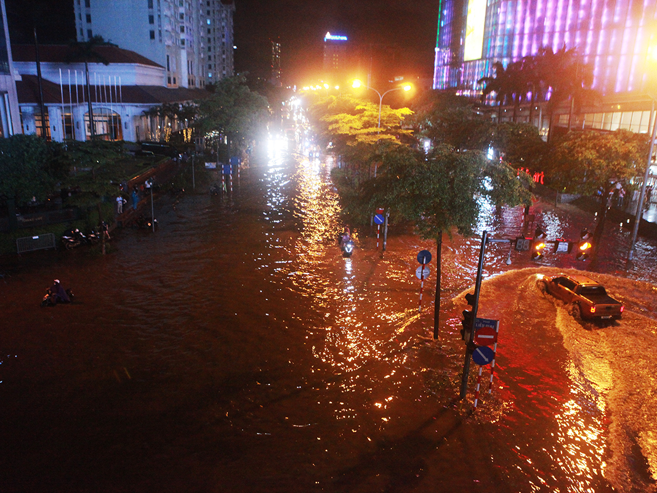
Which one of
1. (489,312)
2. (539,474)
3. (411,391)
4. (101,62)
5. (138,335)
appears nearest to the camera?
(539,474)

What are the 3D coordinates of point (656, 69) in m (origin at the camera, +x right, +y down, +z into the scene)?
(50.62, -27.31, 68.62)

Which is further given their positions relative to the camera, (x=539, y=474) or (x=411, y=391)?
(x=411, y=391)

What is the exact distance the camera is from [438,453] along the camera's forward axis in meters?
9.97

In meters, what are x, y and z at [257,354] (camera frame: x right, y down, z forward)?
(-2.19, 3.34, 13.85)

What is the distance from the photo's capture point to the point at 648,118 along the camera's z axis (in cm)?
4799

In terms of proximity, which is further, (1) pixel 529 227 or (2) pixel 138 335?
(1) pixel 529 227

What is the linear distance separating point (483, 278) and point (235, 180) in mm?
31385

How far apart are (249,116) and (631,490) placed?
47.2 m

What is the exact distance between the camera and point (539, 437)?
1060cm

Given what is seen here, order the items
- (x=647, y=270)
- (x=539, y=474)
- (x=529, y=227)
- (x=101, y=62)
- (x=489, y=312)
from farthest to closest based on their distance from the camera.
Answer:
(x=101, y=62) > (x=529, y=227) > (x=647, y=270) > (x=489, y=312) > (x=539, y=474)

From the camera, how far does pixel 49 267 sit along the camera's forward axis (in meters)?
21.2

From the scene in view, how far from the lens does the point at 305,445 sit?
10.1m

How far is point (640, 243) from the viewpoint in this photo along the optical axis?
27761mm

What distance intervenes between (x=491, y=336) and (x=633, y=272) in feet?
54.4

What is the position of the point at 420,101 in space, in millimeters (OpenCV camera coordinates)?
(13725, -21613, 66834)

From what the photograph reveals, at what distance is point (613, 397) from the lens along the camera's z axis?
12285 millimetres

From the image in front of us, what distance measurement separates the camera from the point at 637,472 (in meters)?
9.65

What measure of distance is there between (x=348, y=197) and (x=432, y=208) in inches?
666

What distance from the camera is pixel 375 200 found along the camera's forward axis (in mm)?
15433

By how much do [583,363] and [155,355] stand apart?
1330 centimetres

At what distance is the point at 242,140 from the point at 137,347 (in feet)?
142

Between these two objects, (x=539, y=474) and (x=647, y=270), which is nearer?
(x=539, y=474)
